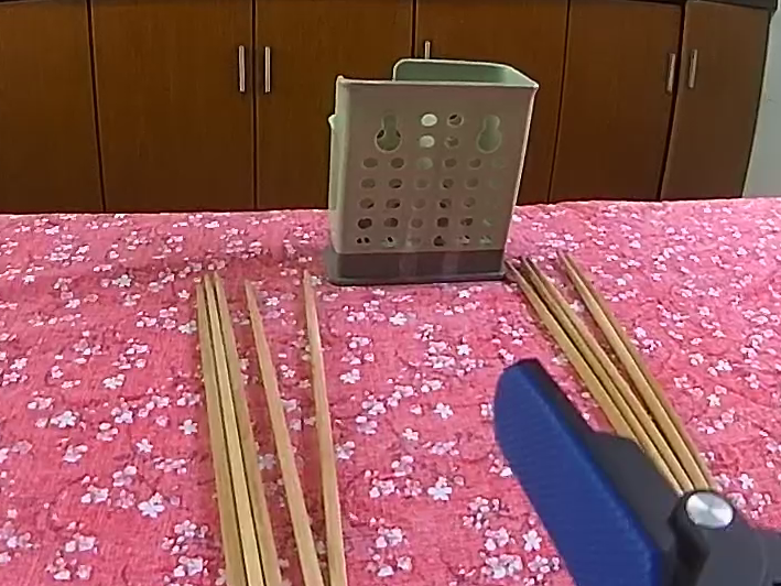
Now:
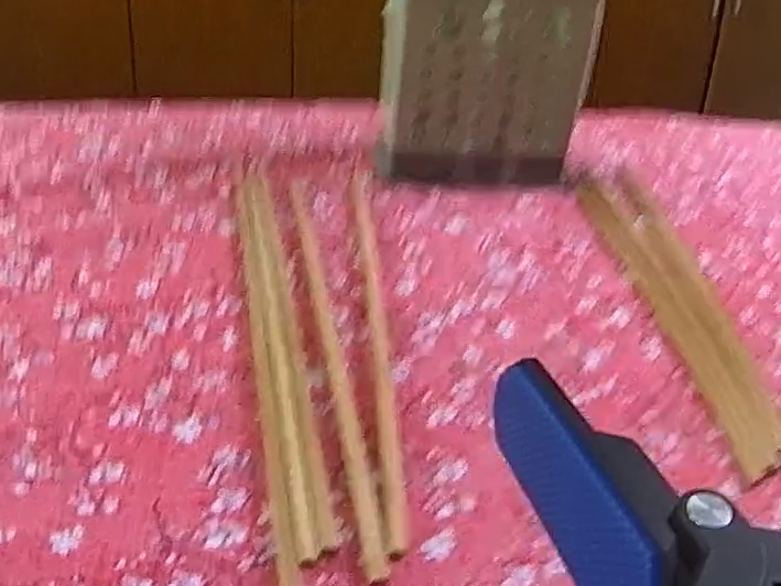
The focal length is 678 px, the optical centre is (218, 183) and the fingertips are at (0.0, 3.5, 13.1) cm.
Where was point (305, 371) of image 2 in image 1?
[257, 455]
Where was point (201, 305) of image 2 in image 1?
[162, 398]
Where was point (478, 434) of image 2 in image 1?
[418, 503]
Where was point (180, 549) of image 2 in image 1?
out of view
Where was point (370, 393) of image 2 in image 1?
[316, 472]
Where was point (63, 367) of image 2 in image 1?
[39, 454]
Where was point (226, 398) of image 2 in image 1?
[186, 479]
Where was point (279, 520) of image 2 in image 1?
[234, 582]
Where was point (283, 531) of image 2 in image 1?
out of view
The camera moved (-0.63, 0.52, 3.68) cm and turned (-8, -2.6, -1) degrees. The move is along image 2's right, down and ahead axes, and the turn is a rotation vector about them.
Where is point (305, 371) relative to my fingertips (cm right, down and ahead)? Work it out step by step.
In image 1: (257, 455)
Lens distortion: significant, but it mostly cancels in the depth
With the camera's turn undone = (257, 455) rotated by (8, 2.6, 1) degrees = (282, 352)
Parallax in x = 282 − 305 = -23 px
Pixels from centre = 282 − 218 = 64 px
Depth = (focal length × move right − pixels from centre × move ahead) ÷ parallax = (678 × (-0.63) − 64 × 3.68) ÷ (-23) = (-427.14 − 235.52) ÷ (-23) = -662.66 ÷ (-23) = 28.8 cm
Right of the camera ≈ 3.8 cm
Down from the camera ≈ 8.2 cm
Offset = (right, down, depth) − fingertips = (3.8, 8.2, 28.8) − (0.0, 3.5, 13.1) = (3.8, 4.7, 15.7) cm
Would the fingertips close on that exact spot? no
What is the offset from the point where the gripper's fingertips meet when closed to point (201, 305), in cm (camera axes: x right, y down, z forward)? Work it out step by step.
In image 1: (162, 398)
Lens distortion: small
With the camera's turn undone = (162, 398) rotated by (8, 2.6, 1) degrees = (191, 296)
Parallax in x = 191 − 201 = -10 px
Pixels from centre = 191 − 218 = -27 px
Depth = (focal length × move right − pixels from centre × move ahead) ÷ parallax = (678 × (-0.63) − (-27) × 3.68) ÷ (-10) = (-427.14 − (-99.36)) ÷ (-10) = -327.78 ÷ (-10) = 32.8 cm
Right of the camera = (x − centre x) × depth ÷ focal length = (201 − 218) × 32.8 ÷ 678 = -0.8 cm
Down from the camera = (y − centre y) × depth ÷ focal length = (305 − 183) × 32.8 ÷ 678 = 5.9 cm
Offset = (right, down, depth) − fingertips = (-0.8, 5.9, 32.8) − (0.0, 3.5, 13.1) = (-0.8, 2.4, 19.7) cm
Would the fingertips close on that exact spot? no
